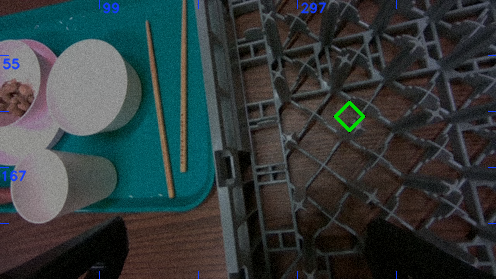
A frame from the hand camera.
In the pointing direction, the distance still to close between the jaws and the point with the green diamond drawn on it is 7.5 inches.
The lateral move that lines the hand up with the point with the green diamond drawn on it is 4.5 inches to the right.
